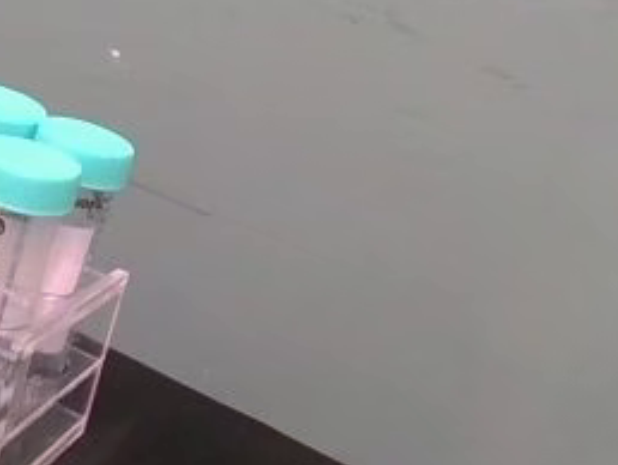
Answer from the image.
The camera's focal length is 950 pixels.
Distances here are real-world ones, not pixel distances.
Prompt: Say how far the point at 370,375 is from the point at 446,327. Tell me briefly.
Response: ~2.9 inches

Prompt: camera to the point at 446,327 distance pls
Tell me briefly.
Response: 27.7 inches, roughly.

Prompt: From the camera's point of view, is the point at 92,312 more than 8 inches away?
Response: Yes.

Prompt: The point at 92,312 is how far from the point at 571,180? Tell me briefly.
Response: Roughly 16.0 inches.

